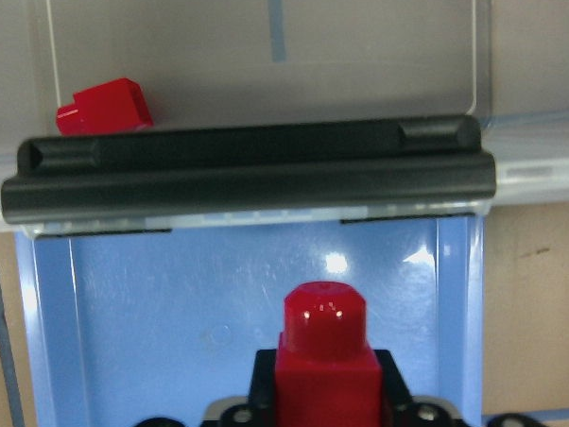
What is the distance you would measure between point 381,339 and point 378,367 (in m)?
0.218

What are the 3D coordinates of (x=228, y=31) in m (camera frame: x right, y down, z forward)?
(-0.040, -0.130, 0.314)

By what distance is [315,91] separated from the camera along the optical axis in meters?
0.318

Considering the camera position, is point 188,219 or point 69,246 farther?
point 69,246

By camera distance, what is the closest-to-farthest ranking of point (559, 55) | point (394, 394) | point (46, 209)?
point (394, 394) → point (46, 209) → point (559, 55)

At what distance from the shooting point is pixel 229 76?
318mm

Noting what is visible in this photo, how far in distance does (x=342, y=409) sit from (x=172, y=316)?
9.14 inches

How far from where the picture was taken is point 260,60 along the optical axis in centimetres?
31.6

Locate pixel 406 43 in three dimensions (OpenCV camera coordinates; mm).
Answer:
(88, -123, 313)

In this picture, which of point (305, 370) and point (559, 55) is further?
point (559, 55)

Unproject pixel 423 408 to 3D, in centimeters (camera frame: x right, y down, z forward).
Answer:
(3.6, 5.1, 11.3)

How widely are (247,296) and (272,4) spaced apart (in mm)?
218

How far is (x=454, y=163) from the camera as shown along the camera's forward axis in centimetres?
16.4

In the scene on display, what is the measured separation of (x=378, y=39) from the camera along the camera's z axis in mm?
313

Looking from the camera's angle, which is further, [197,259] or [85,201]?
[197,259]

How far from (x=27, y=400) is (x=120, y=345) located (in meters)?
0.092

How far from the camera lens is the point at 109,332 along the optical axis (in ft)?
1.148

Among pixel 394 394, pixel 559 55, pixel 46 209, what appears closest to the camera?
pixel 394 394

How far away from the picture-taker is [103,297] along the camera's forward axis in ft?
1.136

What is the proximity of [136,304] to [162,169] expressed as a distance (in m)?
0.209

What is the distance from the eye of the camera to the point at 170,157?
0.173m

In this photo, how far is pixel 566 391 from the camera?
353 millimetres

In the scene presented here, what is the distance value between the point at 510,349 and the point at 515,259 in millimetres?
74
